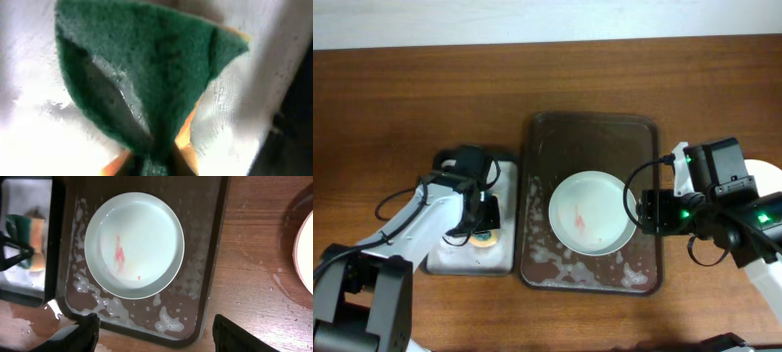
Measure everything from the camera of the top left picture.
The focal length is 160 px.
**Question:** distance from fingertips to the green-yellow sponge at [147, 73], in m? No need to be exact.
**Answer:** 0.04

